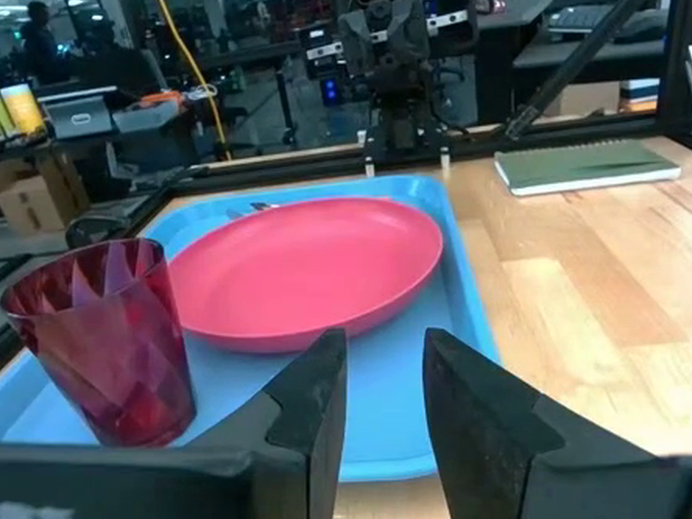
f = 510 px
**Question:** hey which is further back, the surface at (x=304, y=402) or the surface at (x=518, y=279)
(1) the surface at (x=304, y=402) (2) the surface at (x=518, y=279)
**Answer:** (2) the surface at (x=518, y=279)

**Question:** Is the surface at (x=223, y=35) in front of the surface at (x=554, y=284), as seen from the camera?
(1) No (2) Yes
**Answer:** (1) No

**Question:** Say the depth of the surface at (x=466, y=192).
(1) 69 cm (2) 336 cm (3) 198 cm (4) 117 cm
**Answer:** (1) 69 cm

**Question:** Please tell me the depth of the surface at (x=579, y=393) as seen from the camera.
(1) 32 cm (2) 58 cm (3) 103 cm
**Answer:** (1) 32 cm

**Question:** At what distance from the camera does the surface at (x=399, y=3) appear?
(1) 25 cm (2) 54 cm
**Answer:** (2) 54 cm

